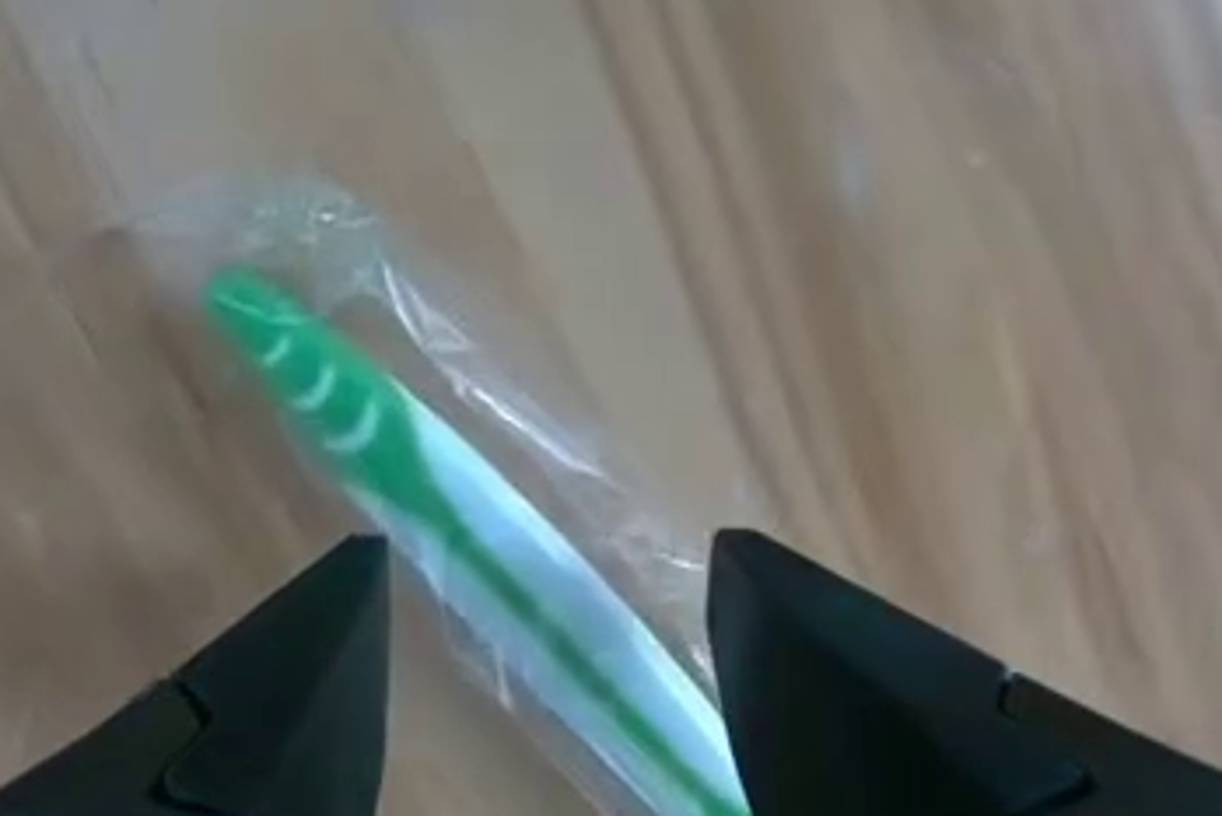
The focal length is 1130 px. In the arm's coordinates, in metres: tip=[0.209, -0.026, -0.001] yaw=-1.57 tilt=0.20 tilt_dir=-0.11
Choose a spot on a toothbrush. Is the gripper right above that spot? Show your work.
Toothbrush: at (502, 569)
Where the gripper would land: (561, 542)
Error right in the image ≈ -0.006 m
Error up in the image ≈ -0.003 m
Image right, in the arm's axes = (cos(yaw), sin(yaw)) = (cos(-1.57), sin(-1.57)) = (0.001, -1.000)
Image up, in the arm's axes = (-sin(yaw), cos(yaw)) = (1.000, 0.001)
Move = error right × image right + error up × image up = -0.006 × (0.001, -1.000) + (-0.003) × (1.000, 0.001) = (-0.003, 0.006) m
Goal = tip + move = (0.209, -0.026) + (-0.003, 0.006) = (0.206, -0.020) m
Distance to move = √((-0.003)² + 0.006²) = 0.007 m
Lined up (within 0.02 m)? 0.007 < 0.02, so yes
